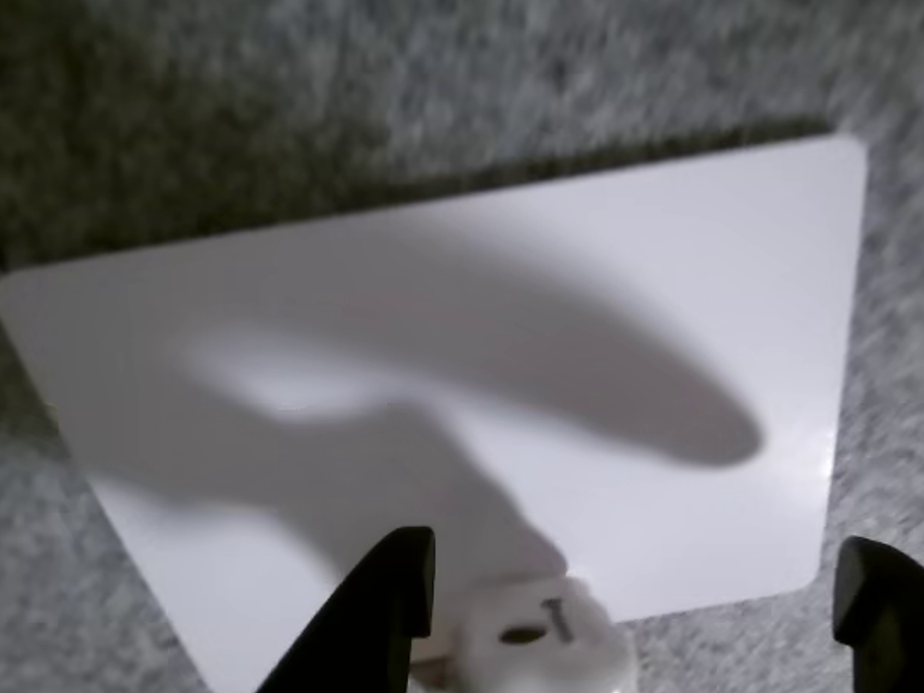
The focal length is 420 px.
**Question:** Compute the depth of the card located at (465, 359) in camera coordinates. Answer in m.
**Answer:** 0.096 m

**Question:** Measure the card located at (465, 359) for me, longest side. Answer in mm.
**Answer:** 185 mm

